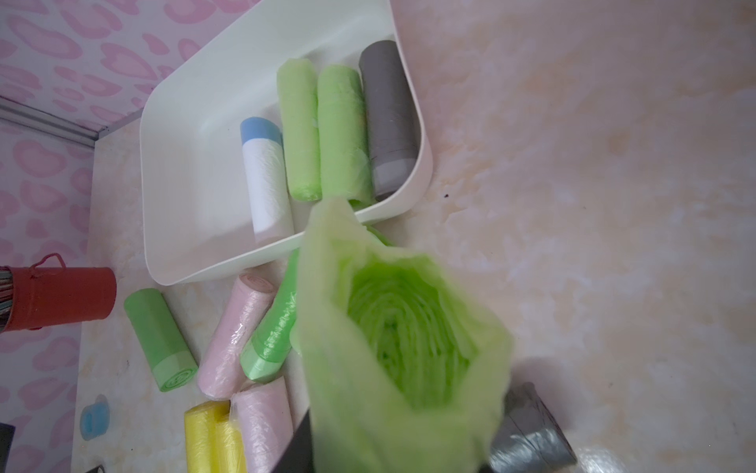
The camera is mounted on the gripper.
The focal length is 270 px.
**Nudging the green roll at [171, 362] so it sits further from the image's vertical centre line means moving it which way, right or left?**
left

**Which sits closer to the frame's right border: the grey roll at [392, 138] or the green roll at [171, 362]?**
the grey roll

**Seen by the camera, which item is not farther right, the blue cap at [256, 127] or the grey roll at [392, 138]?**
the blue cap

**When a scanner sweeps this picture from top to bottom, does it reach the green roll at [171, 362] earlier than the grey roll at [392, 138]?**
no

